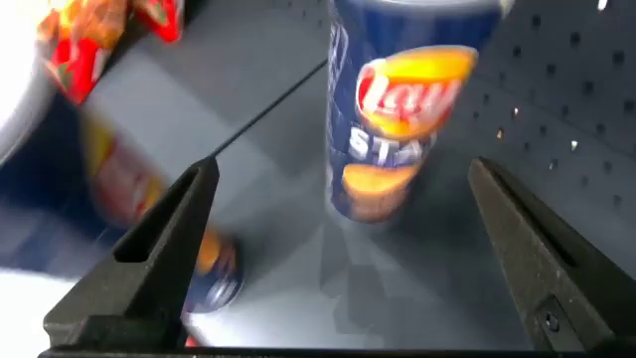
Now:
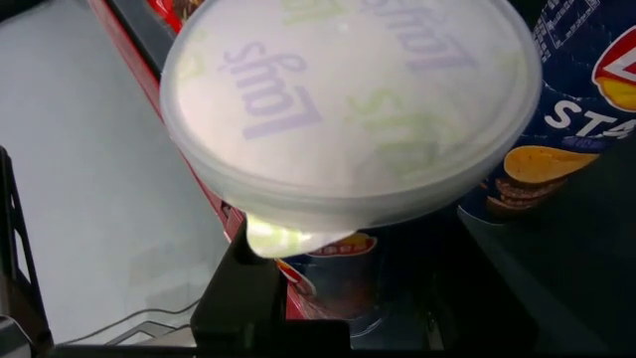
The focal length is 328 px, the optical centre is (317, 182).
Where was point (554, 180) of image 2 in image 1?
[391, 187]
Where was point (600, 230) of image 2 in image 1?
[466, 211]
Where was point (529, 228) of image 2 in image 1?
[403, 221]
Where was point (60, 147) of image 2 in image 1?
out of view
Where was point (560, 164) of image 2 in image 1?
[385, 176]
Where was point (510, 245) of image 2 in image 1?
[386, 241]
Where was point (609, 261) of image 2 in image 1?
[473, 240]
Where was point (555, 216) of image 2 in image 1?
[426, 205]
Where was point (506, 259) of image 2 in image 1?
[383, 256]
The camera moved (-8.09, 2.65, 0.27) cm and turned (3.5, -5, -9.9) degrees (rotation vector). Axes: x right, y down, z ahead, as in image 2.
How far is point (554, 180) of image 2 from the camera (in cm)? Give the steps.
Match in image 1: (391, 187)
Lens distortion: small
With the camera's turn undone = (391, 187) rotated by (-3.5, 5, 9.9) degrees = (418, 223)
Shift in x = 418 - 554 = -136 px
Pixels from centre = 418 - 317 = 101 px
Depth = (focal length · move right - pixels from centre · move ahead) / shift = (328 · (-8.09) - 101 · 0.27) / (-136) = (-2653.52 - 27.27) / (-136) = -2680.79 / (-136) = 19.7 cm
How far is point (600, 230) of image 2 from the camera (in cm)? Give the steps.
Match in image 1: (466, 211)
Lens distortion: small
With the camera's turn undone = (466, 211) rotated by (-3.5, 5, 9.9) degrees = (494, 262)
Shift in x = 494 - 600 = -106 px
Pixels from centre = 494 - 317 = 177 px
Depth = (focal length · move right - pixels from centre · move ahead) / shift = (328 · (-8.09) - 177 · 0.27) / (-106) = (-2653.52 - 47.79) / (-106) = -2701.31 / (-106) = 25.5 cm
